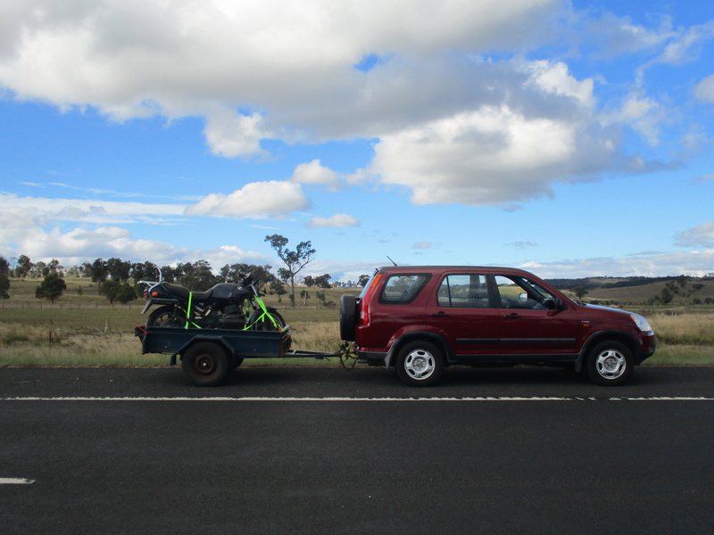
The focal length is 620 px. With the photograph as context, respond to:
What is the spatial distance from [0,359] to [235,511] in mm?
8963

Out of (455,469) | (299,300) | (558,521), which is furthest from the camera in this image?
(299,300)

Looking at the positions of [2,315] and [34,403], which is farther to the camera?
[2,315]

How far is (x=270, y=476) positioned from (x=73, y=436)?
248 cm

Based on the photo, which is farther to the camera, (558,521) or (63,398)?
(63,398)

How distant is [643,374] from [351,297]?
4.93 metres

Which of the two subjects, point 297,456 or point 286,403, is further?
point 286,403

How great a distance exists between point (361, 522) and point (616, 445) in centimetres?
304

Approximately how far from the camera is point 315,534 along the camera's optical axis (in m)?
3.96

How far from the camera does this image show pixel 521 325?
9.02 m

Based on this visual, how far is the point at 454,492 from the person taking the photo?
4.68 m

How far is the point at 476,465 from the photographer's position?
5328 millimetres

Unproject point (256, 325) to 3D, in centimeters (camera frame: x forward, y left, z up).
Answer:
(962, 156, -91)

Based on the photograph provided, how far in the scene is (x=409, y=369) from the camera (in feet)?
29.3

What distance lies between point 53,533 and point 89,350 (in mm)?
10808

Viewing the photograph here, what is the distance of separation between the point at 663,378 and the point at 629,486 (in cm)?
547

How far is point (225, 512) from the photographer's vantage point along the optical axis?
431cm

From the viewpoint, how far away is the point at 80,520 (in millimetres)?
4160

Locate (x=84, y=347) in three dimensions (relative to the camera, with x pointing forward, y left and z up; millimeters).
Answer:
(15977, 7060, -2068)

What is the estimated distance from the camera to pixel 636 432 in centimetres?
640

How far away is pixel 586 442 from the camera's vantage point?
602 cm

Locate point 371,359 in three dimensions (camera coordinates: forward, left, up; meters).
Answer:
(9.06, -0.22, -1.36)

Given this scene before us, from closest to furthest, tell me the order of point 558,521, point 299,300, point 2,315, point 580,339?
point 558,521 → point 580,339 → point 2,315 → point 299,300
